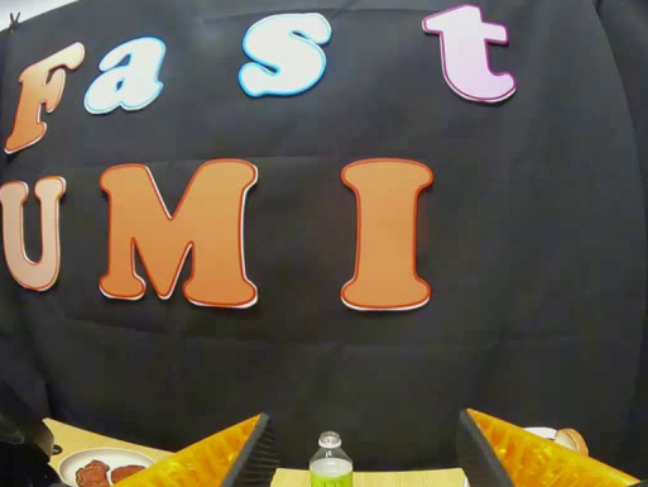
depth excess of the point at x=94, y=15 over the point at x=456, y=249 ... 11 centimetres
direct distance the point at x=173, y=356–the point at x=647, y=419 ... 97 centimetres
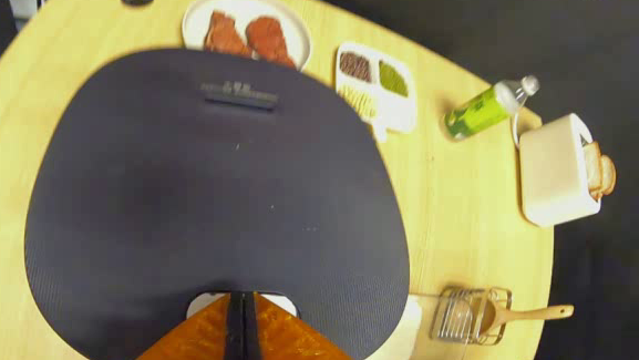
depth excess of the green bottle at pixel x=487, y=109 over the point at x=375, y=199 ... 32 centimetres
direct distance the green bottle at pixel x=487, y=109–the rice cooker at pixel x=215, y=196 ... 50 centimetres
